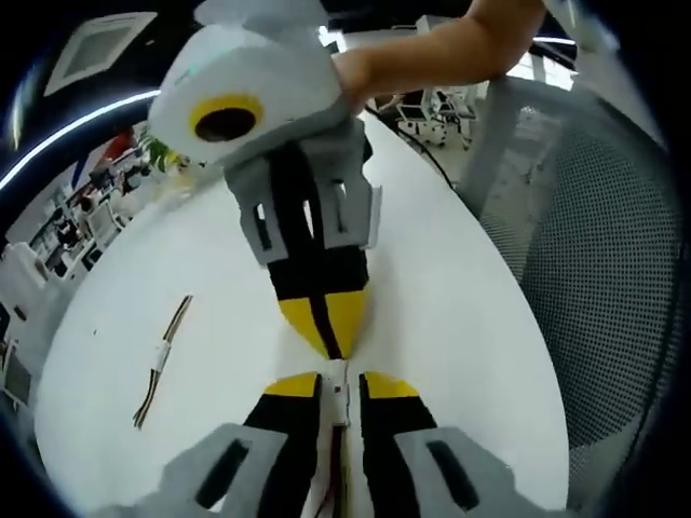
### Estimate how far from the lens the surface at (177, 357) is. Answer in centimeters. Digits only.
15.6

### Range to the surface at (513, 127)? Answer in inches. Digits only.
6.1

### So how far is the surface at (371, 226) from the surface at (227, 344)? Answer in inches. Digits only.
5.7

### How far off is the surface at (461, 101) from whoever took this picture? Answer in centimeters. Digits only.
255.1

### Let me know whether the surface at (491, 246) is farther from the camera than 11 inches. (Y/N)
N

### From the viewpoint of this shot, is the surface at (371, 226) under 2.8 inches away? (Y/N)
N

